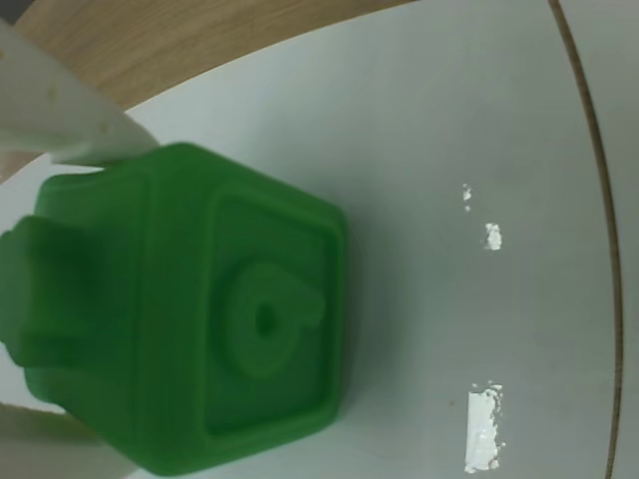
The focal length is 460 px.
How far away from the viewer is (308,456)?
27.7cm

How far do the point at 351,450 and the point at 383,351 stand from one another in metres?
0.072

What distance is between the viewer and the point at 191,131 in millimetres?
348

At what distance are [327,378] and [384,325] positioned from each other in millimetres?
46

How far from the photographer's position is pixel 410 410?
24.5cm

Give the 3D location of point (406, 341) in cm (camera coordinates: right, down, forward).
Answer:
(5.5, 6.6, 25.0)

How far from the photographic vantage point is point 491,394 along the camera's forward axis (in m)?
0.221

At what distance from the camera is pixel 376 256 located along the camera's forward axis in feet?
0.863

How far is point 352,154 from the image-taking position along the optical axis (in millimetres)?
275

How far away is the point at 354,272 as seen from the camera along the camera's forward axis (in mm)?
270

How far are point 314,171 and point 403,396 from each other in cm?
15.0

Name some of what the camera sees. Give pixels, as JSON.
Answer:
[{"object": "green square", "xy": [189, 319]}]

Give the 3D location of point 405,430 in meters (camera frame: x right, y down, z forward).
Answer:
(0.057, 0.121, 0.245)

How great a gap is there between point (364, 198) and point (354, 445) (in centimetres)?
15.6

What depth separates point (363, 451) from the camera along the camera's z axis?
25.8 cm
